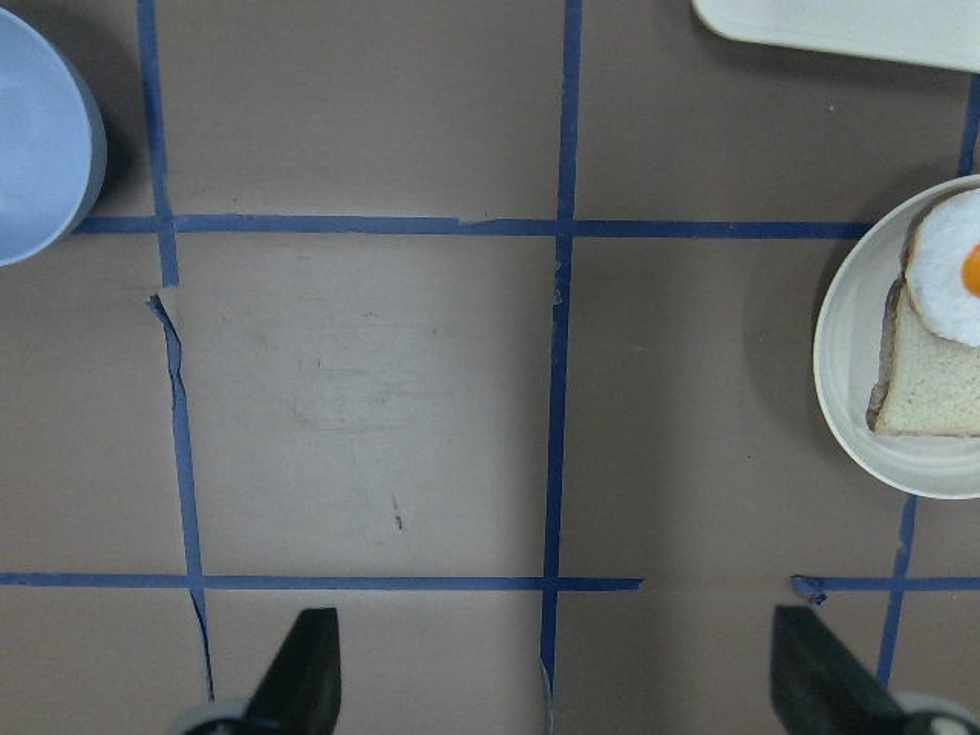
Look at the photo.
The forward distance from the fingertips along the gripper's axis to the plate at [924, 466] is 30 centimetres.
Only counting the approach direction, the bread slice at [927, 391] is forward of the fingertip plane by 28 centimetres.
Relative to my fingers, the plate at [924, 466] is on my right.
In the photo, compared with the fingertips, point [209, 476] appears higher.
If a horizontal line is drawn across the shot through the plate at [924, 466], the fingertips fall below it.
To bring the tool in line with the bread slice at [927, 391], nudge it right.
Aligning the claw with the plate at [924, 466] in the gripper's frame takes 26 centimetres right and 4 centimetres down.
